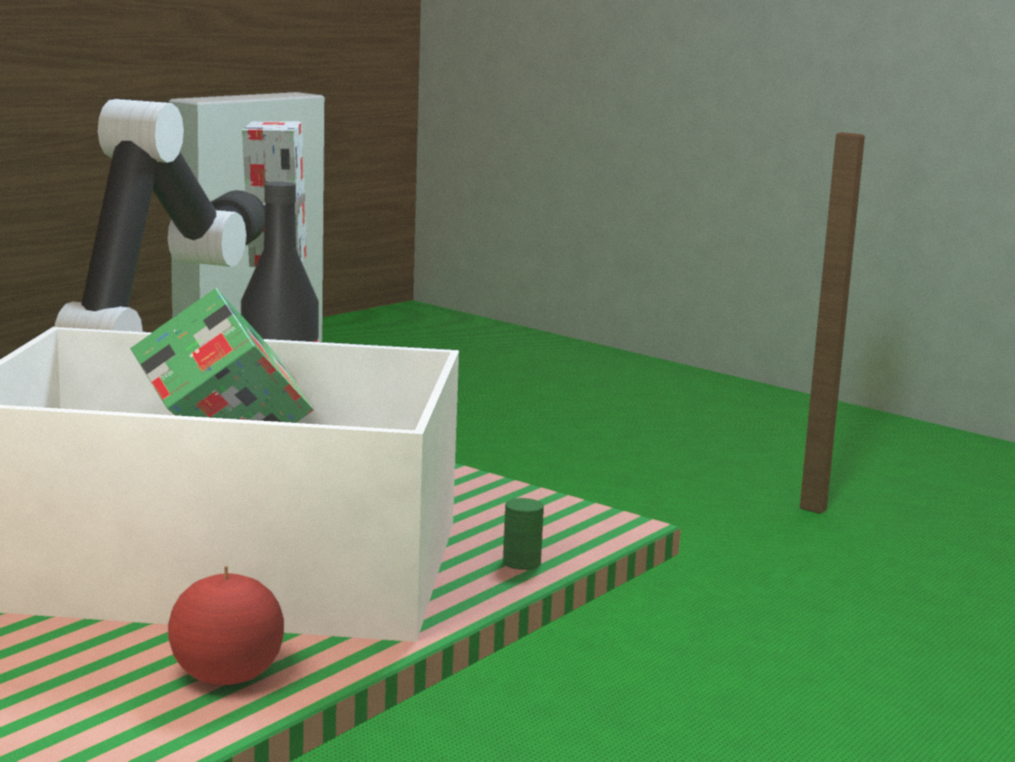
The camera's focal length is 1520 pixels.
Query: Measure the straight-line distance from the box located at x=218, y=367 to pixel x=550, y=598. [m] Format: JSON
Result: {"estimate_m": 0.34}
Query: Identify the one closer to the camera: pixel x=291, y=317 or the box located at x=218, y=367. Format: JSON
Result: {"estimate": "box located at x=218, y=367"}
Query: The cylinder located at x=523, y=533 is how far from pixel x=156, y=411 (m)? Format: JSON
Result: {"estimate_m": 0.37}
Query: In terms of distance to the camera, which is greater: the cylinder located at x=523, y=533 or pixel x=601, y=731? Format: JSON
Result: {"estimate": "pixel x=601, y=731"}
Query: Distance of pixel x=339, y=438 from the lens (m)? Format: JSON
Result: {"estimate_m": 1.15}
Query: Say the depth of pixel x=550, y=598. [m] Format: JSON
Result: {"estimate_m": 1.29}
Query: Find out if pixel x=249, y=456 is farther than 0.5 m from the camera
Format: JSON
Result: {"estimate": true}
Query: Length of the straight line joining pixel x=249, y=456 and pixel x=141, y=411 (m)? Format: JSON
Result: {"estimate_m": 0.31}
